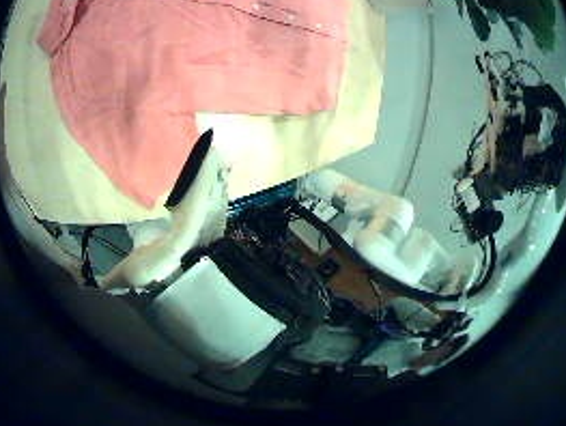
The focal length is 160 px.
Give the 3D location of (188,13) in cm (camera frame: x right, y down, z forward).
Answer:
(-14.2, -22.9, 8.0)

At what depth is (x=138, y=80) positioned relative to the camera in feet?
0.397

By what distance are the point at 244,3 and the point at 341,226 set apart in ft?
5.215

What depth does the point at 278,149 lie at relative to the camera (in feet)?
1.090

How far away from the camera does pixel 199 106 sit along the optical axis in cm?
19.0

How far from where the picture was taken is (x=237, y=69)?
176mm

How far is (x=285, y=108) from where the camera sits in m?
0.273

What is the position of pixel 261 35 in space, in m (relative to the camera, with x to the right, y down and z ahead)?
(-0.040, -0.267, 0.148)

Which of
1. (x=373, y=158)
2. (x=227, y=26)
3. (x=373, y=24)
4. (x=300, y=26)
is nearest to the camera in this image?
(x=227, y=26)

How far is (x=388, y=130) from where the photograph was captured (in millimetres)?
894

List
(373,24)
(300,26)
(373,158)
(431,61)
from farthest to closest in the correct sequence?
(373,158) > (431,61) > (373,24) > (300,26)

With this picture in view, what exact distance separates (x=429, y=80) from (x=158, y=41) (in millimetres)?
1208

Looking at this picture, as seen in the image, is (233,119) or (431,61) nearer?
(233,119)

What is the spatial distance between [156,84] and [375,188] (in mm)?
1415

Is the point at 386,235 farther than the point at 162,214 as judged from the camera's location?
Yes

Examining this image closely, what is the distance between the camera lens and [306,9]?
0.442 feet

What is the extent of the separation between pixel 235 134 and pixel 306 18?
0.282m

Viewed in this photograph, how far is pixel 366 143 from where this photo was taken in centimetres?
58.2

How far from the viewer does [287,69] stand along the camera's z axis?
217 millimetres

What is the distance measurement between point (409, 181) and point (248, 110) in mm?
1186

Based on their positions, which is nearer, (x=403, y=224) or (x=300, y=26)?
(x=300, y=26)

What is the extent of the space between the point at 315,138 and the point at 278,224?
31.4cm

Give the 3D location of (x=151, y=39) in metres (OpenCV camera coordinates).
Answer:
(-0.184, -0.181, 0.088)
